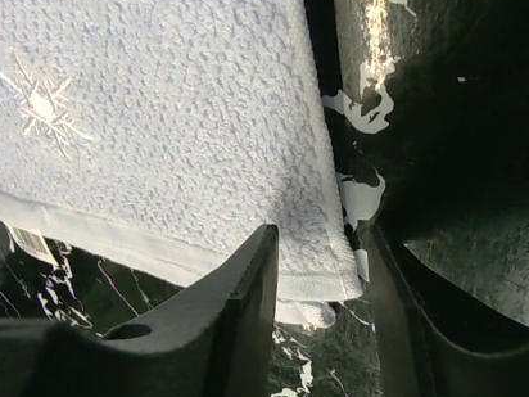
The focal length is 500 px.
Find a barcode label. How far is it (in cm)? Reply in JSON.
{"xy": [31, 240], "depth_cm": 26.3}
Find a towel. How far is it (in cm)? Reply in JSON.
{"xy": [116, 99], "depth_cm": 16.3}
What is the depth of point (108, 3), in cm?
14.2
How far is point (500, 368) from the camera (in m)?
0.043
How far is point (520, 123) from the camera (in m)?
0.113
